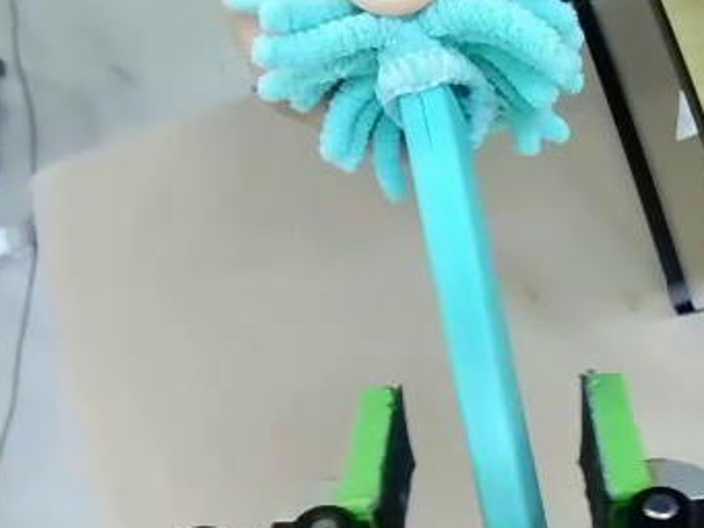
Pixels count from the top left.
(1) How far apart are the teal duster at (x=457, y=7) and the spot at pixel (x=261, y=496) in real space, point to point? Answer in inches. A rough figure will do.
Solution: 15 inches
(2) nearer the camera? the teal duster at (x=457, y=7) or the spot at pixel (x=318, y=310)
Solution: The teal duster at (x=457, y=7)
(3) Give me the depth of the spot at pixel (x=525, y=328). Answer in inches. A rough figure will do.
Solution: 17 inches
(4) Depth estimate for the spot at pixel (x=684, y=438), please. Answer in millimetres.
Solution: 395 millimetres
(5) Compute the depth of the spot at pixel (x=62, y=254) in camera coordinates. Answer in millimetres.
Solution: 503 millimetres
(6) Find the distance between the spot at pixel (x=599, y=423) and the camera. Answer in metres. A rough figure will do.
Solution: 0.12 metres
